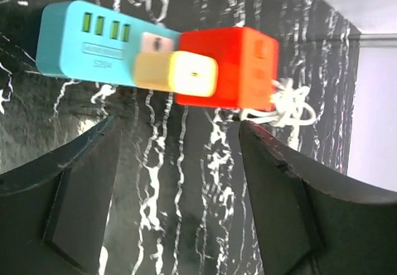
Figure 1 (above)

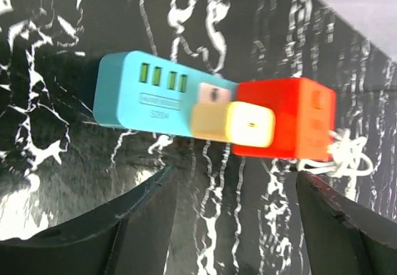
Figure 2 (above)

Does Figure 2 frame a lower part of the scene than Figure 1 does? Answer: no
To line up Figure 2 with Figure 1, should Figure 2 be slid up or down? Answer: up
